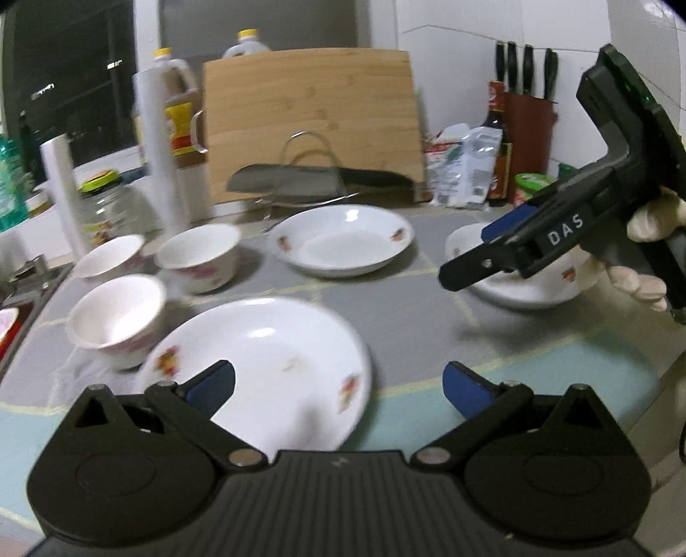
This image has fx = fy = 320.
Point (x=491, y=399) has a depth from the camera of 9.5 centimetres.
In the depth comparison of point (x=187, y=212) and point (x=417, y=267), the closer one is point (x=417, y=267).
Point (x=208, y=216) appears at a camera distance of 56.5 centimetres.
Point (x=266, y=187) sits 46.9 centimetres from the camera.
